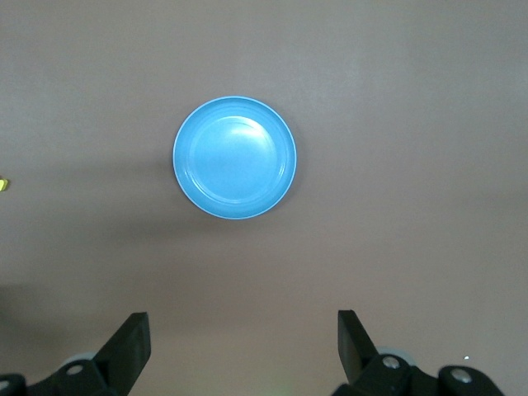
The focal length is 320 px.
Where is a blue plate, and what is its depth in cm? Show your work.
Position in the image: (235, 154)
Opposite edges: (234, 96), (234, 219)
Size in the image = 219 - 96 = 123 px
Real size: about 19.6 cm
Depth = focal length * real size / size in the image = 320 * 19.6 / 123 = 51.0 cm
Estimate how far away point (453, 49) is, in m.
0.507
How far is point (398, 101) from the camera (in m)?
0.522
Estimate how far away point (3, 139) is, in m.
0.511
